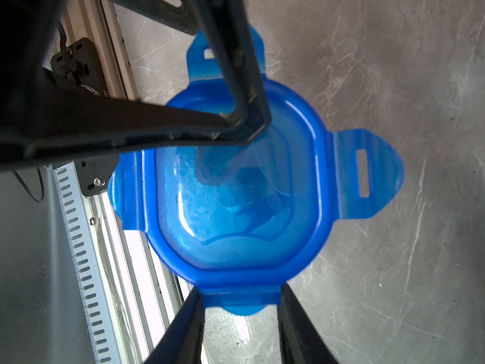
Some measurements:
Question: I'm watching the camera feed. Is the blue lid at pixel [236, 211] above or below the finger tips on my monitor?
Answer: above

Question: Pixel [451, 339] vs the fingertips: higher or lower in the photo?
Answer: lower

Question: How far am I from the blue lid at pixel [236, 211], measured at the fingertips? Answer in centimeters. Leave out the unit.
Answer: 4.1

